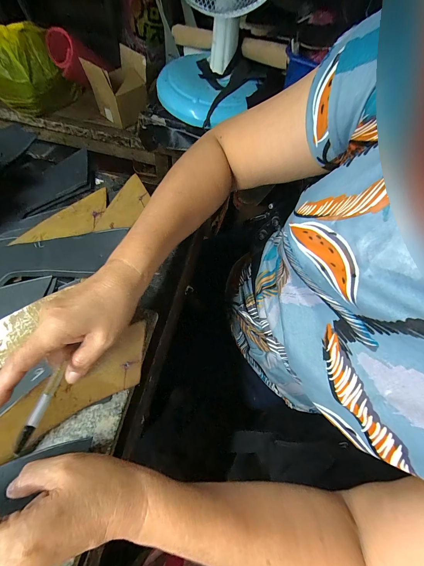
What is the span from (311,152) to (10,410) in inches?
14.33

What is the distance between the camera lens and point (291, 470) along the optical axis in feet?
1.095

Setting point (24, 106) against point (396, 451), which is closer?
point (396, 451)

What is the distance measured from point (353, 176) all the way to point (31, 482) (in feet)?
1.149

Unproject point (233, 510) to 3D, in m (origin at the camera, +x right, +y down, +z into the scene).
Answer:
(0.019, 0.195, 0.213)

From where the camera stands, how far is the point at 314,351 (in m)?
0.266

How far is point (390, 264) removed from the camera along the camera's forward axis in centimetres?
18.4

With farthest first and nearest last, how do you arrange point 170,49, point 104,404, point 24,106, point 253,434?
point 170,49 → point 24,106 → point 253,434 → point 104,404

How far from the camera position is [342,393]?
9.01 inches

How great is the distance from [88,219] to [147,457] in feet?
2.047

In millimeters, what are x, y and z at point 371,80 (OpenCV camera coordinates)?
(119, -151, 185)

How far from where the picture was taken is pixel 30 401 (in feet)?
0.720

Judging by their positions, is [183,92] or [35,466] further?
[183,92]

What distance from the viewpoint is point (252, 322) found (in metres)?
0.393

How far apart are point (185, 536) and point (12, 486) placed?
142mm

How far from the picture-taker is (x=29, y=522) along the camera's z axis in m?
0.163

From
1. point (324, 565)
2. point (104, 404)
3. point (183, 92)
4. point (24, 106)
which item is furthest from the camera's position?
point (24, 106)

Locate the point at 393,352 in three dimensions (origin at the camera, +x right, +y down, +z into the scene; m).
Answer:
(0.149, 0.057, 0.203)

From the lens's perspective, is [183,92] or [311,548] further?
[183,92]

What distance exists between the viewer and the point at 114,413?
0.254m

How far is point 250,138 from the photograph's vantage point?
27.9 centimetres

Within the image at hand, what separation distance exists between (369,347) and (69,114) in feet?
3.811

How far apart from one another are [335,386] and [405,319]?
0.096m
